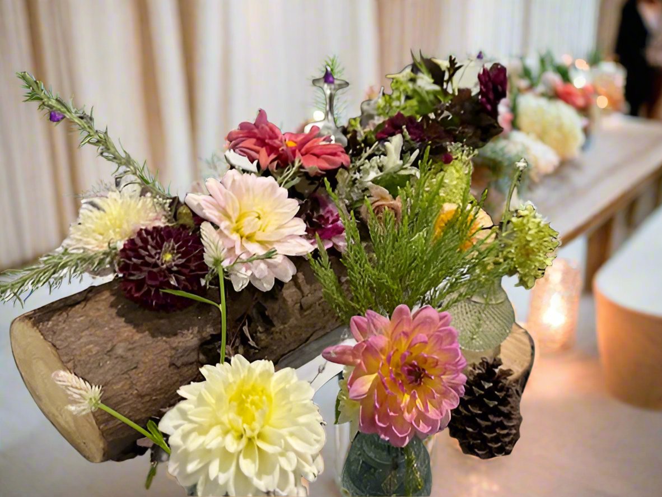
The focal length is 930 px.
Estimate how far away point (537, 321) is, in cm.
136.3
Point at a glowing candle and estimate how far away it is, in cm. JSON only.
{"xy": [555, 306], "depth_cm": 136.5}
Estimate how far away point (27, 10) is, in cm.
148.0
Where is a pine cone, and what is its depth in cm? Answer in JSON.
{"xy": [488, 412], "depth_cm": 89.1}
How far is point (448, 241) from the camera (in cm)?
84.0
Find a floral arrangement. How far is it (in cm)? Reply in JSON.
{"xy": [541, 119], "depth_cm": 177.1}
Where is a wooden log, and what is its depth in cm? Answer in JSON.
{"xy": [153, 352], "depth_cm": 85.3}
